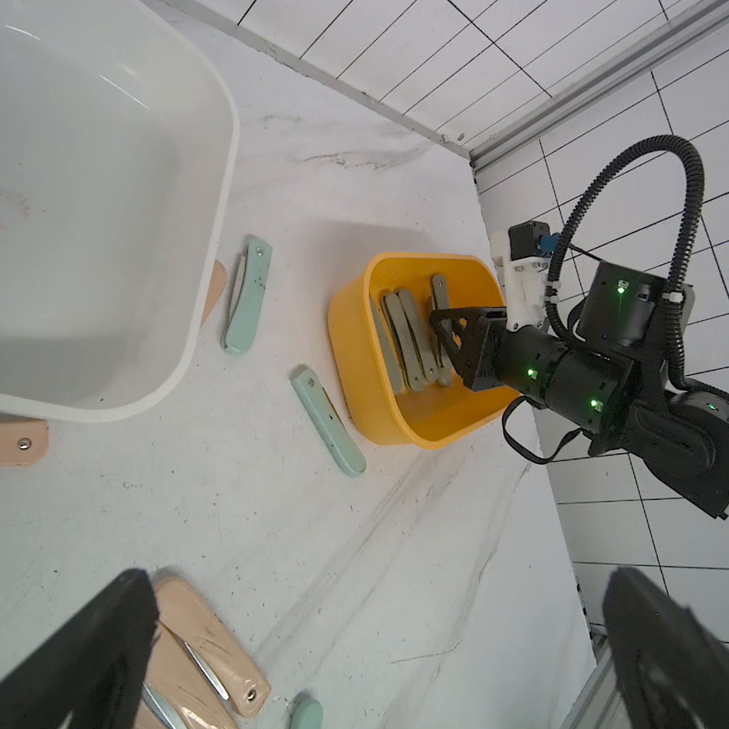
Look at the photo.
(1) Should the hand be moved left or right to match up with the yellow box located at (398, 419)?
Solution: Right
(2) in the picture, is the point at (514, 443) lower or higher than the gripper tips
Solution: Higher
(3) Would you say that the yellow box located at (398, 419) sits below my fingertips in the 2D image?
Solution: No
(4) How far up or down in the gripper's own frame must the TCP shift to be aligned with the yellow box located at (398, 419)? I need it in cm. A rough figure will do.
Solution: 14cm down
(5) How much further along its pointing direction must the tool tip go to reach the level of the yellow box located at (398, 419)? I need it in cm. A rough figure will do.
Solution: 23cm
